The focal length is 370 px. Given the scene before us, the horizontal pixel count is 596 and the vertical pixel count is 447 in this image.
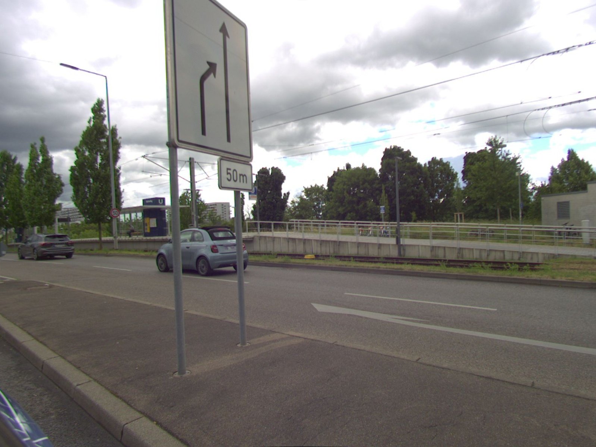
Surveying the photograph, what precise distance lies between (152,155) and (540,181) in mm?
34969

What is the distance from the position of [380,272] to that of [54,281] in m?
10.1

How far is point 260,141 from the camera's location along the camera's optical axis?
4.40m

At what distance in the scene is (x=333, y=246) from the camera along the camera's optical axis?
66.9 ft

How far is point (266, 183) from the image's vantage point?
191ft

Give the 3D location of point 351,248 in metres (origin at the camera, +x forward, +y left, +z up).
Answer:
(19.65, -2.86, -1.30)

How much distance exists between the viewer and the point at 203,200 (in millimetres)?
53465

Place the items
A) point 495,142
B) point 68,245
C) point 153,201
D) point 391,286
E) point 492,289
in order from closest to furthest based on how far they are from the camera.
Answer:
point 492,289 → point 391,286 → point 68,245 → point 495,142 → point 153,201

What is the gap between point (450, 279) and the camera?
9.79 m

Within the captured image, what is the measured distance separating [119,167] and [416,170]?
31.7 m

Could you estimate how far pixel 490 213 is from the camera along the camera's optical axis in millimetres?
38250

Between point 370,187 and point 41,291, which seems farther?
point 370,187

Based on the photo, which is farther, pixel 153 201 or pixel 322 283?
pixel 153 201

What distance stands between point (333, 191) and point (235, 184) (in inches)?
1730

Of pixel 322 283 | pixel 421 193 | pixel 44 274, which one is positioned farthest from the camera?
pixel 421 193

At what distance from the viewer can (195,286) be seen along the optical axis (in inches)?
389

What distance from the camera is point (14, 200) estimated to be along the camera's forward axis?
116ft

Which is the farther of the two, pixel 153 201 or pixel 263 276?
pixel 153 201

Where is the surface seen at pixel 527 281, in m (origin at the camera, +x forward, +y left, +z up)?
(8.80, -5.49, -1.35)

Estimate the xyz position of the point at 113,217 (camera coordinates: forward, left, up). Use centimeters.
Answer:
(2411, 1185, 36)

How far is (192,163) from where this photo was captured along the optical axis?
103ft

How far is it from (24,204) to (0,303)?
31.0m

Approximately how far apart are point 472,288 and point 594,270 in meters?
5.36
